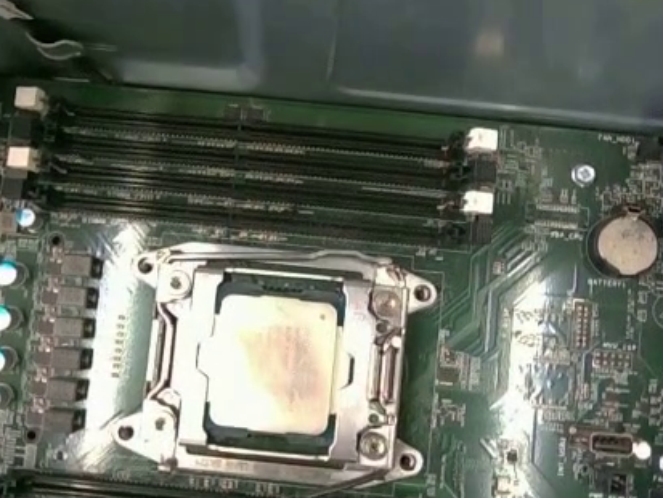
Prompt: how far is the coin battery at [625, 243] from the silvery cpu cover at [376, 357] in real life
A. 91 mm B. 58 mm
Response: A

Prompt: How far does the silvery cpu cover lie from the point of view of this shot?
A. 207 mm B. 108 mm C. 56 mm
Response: A

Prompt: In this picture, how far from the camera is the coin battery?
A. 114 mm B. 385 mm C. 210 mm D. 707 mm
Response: C

